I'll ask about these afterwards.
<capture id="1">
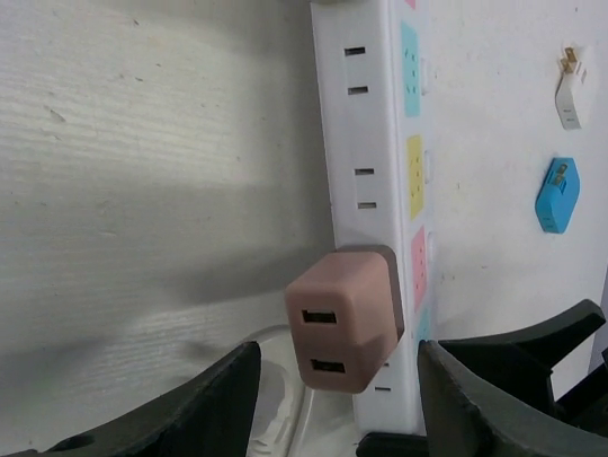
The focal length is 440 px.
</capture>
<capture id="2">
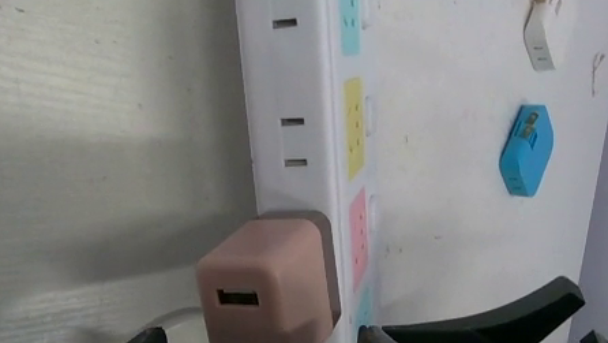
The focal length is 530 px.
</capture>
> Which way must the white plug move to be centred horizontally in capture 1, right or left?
Left.
